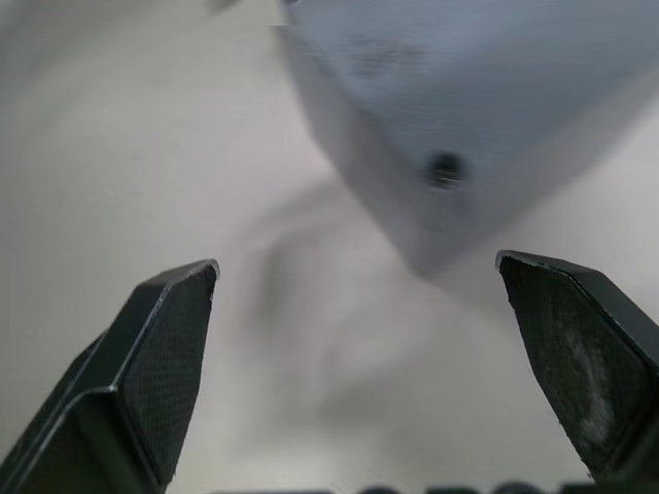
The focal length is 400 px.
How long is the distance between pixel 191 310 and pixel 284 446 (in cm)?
5.8

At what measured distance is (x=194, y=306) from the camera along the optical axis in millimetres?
84

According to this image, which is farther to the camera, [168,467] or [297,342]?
[297,342]

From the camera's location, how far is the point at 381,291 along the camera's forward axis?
129 millimetres

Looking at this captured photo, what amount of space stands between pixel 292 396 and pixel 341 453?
0.021 metres

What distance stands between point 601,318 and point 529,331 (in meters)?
0.023

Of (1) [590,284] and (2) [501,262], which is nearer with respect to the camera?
(1) [590,284]

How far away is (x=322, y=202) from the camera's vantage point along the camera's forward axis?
0.144m

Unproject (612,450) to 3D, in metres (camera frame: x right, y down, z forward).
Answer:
(0.044, 0.032, 0.064)

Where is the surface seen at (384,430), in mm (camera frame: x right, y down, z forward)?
(15, 52, 114)

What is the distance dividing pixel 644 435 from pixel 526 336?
0.102 ft

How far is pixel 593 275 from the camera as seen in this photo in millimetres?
74

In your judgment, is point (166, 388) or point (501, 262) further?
point (501, 262)

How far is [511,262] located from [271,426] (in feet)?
0.263

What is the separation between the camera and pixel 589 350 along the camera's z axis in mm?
68

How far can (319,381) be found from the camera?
12.2 cm

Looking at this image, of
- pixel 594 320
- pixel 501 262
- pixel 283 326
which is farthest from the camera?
pixel 283 326

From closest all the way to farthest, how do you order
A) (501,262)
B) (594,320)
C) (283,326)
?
(594,320)
(501,262)
(283,326)

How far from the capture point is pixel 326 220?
0.464ft

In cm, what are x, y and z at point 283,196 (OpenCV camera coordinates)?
(-1.8, -1.8, 14.8)

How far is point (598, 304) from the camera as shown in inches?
2.63

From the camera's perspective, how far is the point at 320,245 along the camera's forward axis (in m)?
0.139
